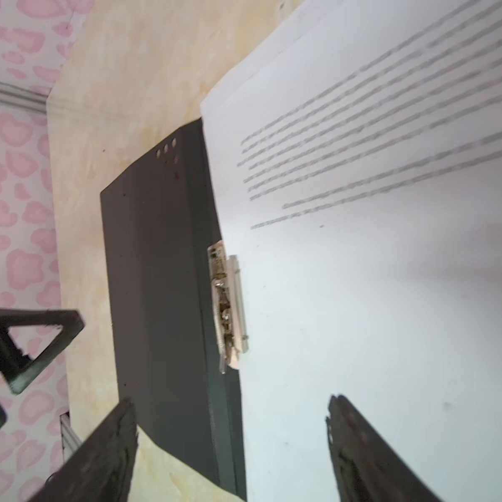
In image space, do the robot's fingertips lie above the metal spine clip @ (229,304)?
No.
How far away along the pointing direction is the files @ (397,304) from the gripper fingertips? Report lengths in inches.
Approximately 2.0 in.
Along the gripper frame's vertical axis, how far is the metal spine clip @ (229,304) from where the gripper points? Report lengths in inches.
Move 2.0 in down.
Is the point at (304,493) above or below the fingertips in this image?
The point at (304,493) appears below the fingertips in the image.
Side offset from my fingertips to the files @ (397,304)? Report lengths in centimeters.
Best guess: 8.3 cm to the right.
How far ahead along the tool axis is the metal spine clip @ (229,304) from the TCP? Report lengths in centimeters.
Still 12.2 cm.
